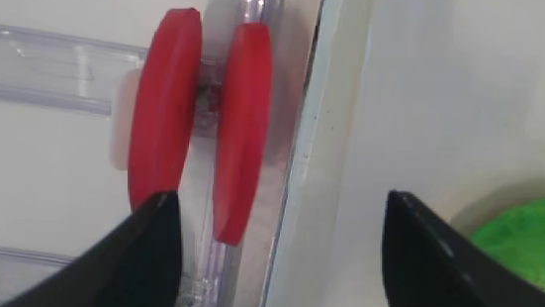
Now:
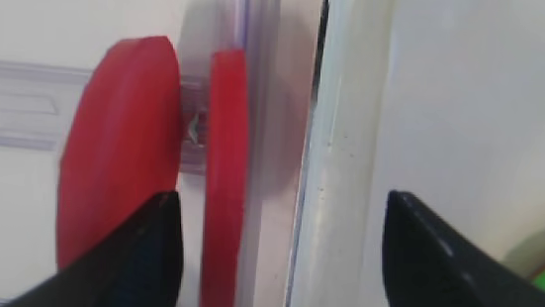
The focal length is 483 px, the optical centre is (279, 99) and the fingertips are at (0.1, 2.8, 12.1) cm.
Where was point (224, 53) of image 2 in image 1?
[251, 26]
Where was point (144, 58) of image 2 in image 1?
[188, 28]
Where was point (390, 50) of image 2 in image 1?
[368, 46]
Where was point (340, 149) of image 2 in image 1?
[324, 122]
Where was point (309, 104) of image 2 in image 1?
[302, 87]
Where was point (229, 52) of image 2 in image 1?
[256, 26]
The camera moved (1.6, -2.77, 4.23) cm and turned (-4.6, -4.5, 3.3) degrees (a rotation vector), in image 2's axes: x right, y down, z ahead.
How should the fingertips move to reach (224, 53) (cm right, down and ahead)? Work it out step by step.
In image 1: (251, 26)
Lens distortion: small
Without the rotation = (251, 26) rotated by (4.6, 4.5, -3.3) degrees = (283, -13)
Disparity in y = -13 - 53 = -66 px
Pixels from centre = -13 - 99 = -112 px
Depth = (focal length * move down - pixels from centre * move ahead) / disparity = (483 * (-2.77) - (-112) * 4.23) / (-66) = (-1337.91 - (-473.76)) / (-66) = -864.15 / (-66) = 13.1 cm
Right of the camera = (x - centre x) * depth / focal length = (224 - 279) * 13.1 / 483 = -1.5 cm
Down from the camera = (y - centre y) * depth / focal length = (53 - 99) * 13.1 / 483 = -1.2 cm
From the fingertips = (right, down, depth) - fingertips = (-1.5, -1.2, 13.1) - (0.1, 2.8, 12.1) = (-1.6, -4.0, 1.0) cm
Between the fingers? no
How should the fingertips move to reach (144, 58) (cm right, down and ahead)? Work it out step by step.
In image 1: (188, 28)
Lens distortion: small
Without the rotation = (188, 28) rotated by (4.6, 4.5, -3.3) degrees = (221, -7)
Disparity in x = 221 - 144 = 77 px
Pixels from centre = 221 - 279 = -58 px
Depth = (focal length * move right - pixels from centre * move ahead) / disparity = (483 * 1.6 - (-58) * 4.23) / 77 = (772.8 - (-245.34)) / 77 = 1018.14 / 77 = 13.2 cm
Right of the camera = (x - centre x) * depth / focal length = (144 - 279) * 13.2 / 483 = -3.7 cm
Down from the camera = (y - centre y) * depth / focal length = (58 - 99) * 13.2 / 483 = -1.1 cm
From the fingertips = (right, down, depth) - fingertips = (-3.7, -1.1, 13.2) - (0.1, 2.8, 12.1) = (-3.8, -3.9, 1.1) cm
Between the fingers? no
